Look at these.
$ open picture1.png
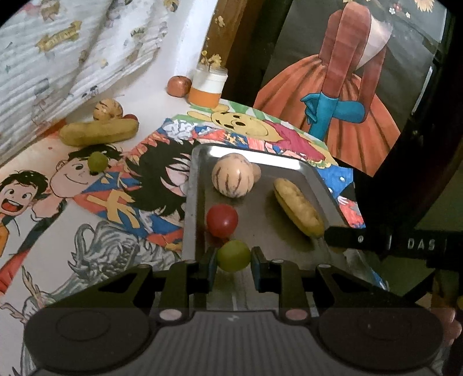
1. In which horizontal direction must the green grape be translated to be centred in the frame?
Right
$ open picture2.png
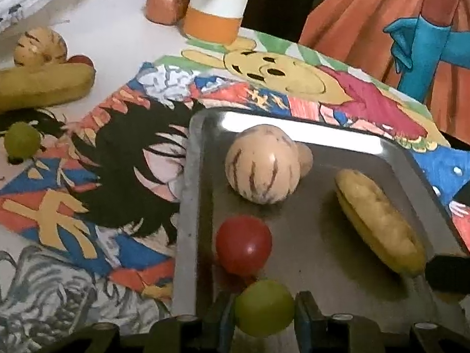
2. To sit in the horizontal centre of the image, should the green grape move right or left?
Right
